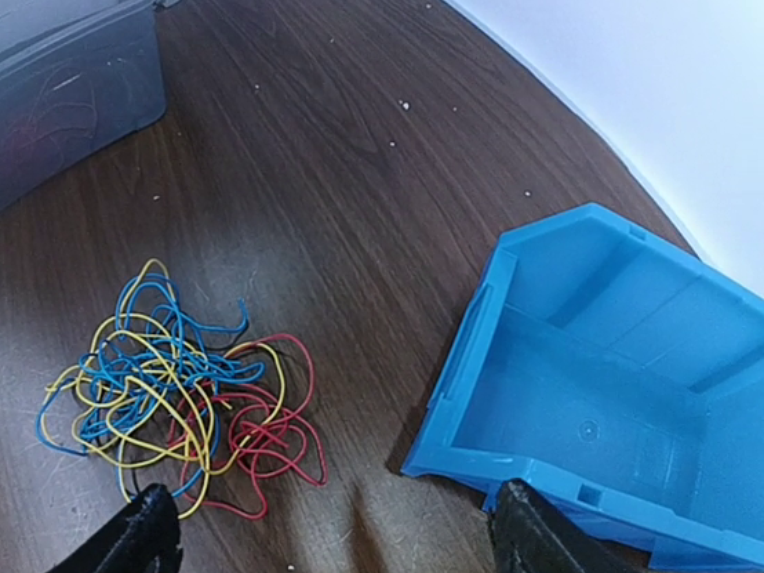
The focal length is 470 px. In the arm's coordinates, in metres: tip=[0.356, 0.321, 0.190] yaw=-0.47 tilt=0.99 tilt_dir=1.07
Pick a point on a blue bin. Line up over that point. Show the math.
Blue bin: at (603, 376)
Going straight down, the gripper lands at: (321, 525)
Offset right in the picture ≈ 0.198 m
Offset up in the picture ≈ 0.083 m
Picture right, in the arm's axes = (cos(yaw), sin(yaw)) = (cos(-0.47), sin(-0.47)) = (0.892, -0.453)
Picture up, in the arm's axes = (-sin(yaw), cos(yaw)) = (0.453, 0.892)
Move = offset right · picture right + offset up · picture up = 0.198 · (0.892, -0.453) + 0.083 · (0.453, 0.892) = (0.214, -0.016) m
Target = tip + move = (0.356, 0.321) + (0.214, -0.016) = (0.570, 0.305) m
Distance to move = √(0.214² + (-0.016)²) = 0.215 m
Lined up before moving (within 0.02 m)? 0.215 ≥ 0.02, so no
